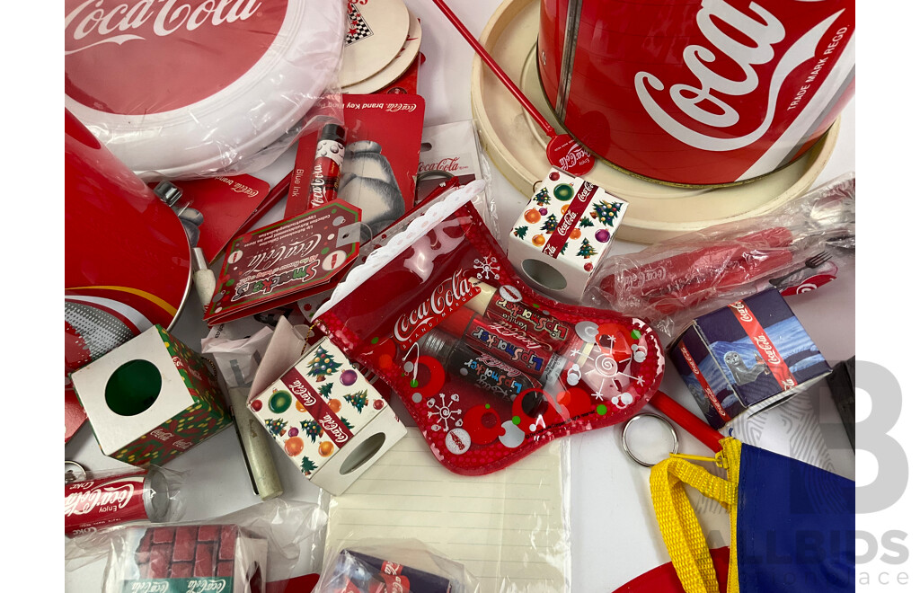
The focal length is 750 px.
(1) Please work out how wide the coca-cola gift box at [747, 357] is. Measure in centimetres.
Solution: 5.3
(2) Ignore everything else; how wide is the packaged plastic fork at [733, 261]? Measure in centimetres.
Solution: 4.0
